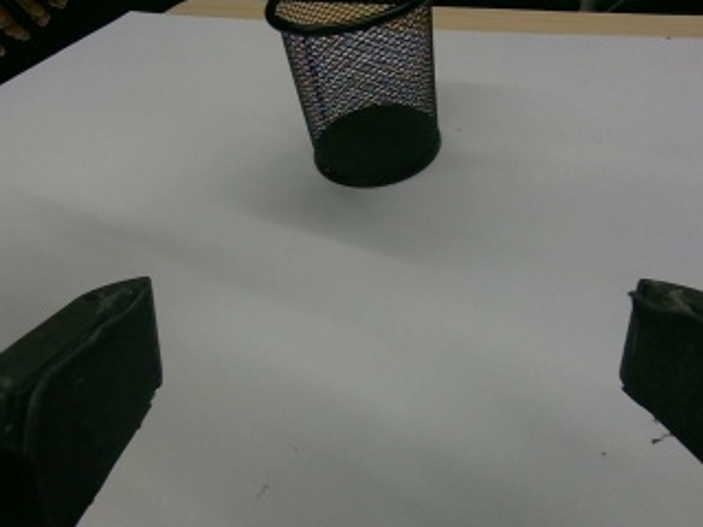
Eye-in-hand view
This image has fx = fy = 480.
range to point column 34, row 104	18 inches
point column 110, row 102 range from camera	17 inches
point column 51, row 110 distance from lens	17 inches
